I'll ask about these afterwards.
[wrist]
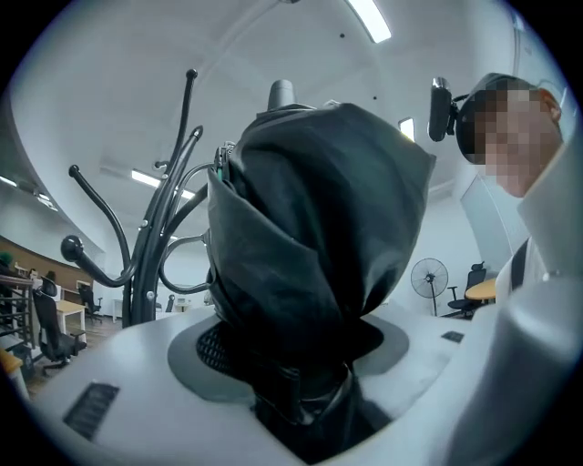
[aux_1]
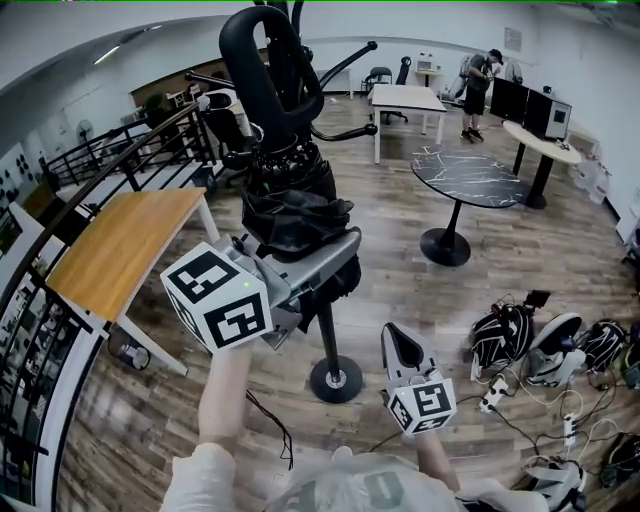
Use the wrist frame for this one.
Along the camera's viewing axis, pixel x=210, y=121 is 172 centimeters out.
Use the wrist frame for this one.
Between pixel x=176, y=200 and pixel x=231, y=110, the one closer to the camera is pixel x=176, y=200.
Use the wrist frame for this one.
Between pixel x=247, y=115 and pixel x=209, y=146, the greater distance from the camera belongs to pixel x=209, y=146.
